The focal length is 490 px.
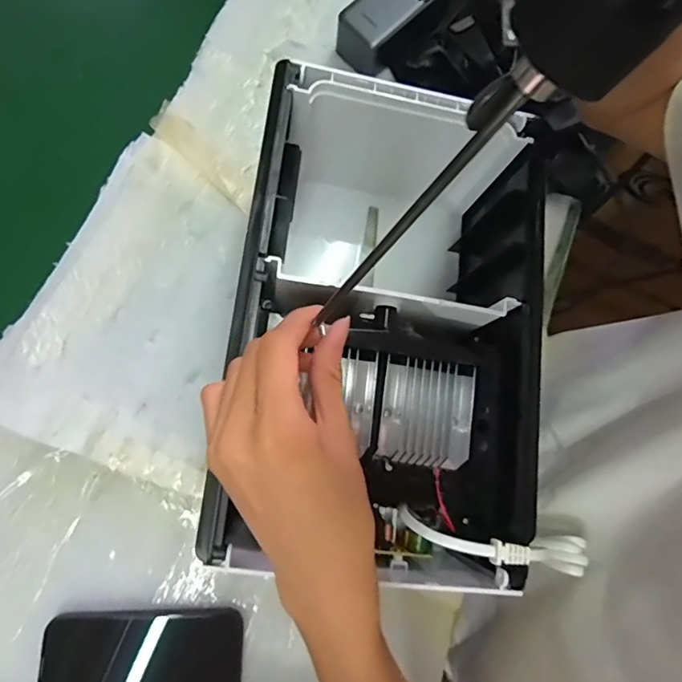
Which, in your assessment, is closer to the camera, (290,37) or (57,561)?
(57,561)

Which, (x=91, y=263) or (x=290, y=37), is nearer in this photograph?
(x=91, y=263)

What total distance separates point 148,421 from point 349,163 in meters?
0.300

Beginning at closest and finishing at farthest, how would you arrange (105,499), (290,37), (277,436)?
(277,436) → (105,499) → (290,37)

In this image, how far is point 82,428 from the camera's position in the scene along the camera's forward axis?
40.5 cm

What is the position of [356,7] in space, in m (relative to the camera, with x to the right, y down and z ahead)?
(0.016, -0.331, 0.485)

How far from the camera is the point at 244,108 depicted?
503 mm

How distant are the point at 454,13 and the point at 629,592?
1.922 feet

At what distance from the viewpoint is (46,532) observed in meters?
0.394

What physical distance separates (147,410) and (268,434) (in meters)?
0.263

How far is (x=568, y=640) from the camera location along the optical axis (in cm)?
35.6

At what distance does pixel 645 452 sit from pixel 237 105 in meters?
0.478

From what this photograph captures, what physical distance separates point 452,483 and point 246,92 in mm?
430

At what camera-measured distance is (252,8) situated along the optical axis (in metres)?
0.523

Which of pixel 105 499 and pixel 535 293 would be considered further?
pixel 105 499

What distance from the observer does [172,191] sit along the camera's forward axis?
46.2 cm

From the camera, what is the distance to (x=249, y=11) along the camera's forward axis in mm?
523

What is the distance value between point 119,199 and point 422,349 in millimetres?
317

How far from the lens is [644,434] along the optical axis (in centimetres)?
34.3

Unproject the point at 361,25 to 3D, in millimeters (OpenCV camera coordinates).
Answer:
(20, -311, 481)

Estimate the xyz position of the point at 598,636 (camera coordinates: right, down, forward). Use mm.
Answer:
(175, 201, 332)

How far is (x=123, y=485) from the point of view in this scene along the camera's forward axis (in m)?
0.410

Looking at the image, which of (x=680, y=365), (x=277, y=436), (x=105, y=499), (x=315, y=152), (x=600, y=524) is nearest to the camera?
(x=277, y=436)
